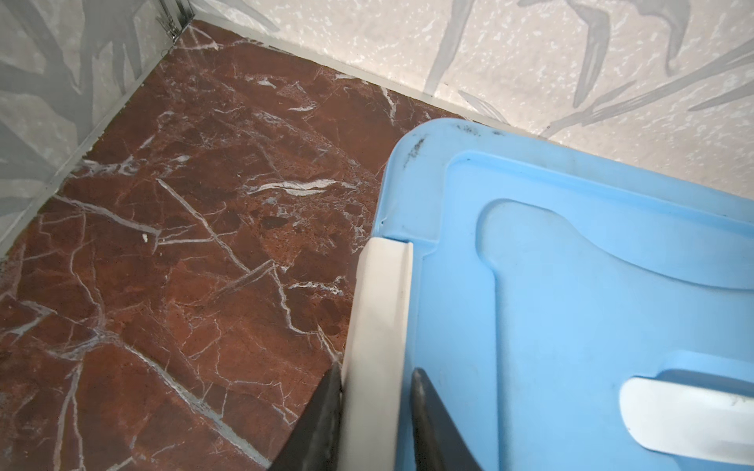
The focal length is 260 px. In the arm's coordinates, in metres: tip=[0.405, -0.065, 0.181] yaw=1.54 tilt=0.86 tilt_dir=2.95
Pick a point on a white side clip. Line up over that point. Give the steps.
White side clip: pixel (379, 305)
Going straight down, the gripper lands at: (373, 387)
Error right in the image ≈ 0.001 m
Error up in the image ≈ 0.026 m
Image right, in the arm's axes = (cos(yaw), sin(yaw)) = (cos(1.54), sin(1.54)) = (0.031, 1.000)
Image up, in the arm's axes = (-sin(yaw), cos(yaw)) = (-1.000, 0.031)
Move = error right × image right + error up × image up = 0.001 × (0.031, 1.000) + 0.026 × (-1.000, 0.031) = (-0.026, 0.002) m
Target = tip + move = (0.405, -0.065) + (-0.026, 0.002) = (0.379, -0.063) m
Distance to move = √((-0.026)² + 0.002²) = 0.026 m
Lined up before moving (within 0.02 m)? 0.026 ≥ 0.02, so no
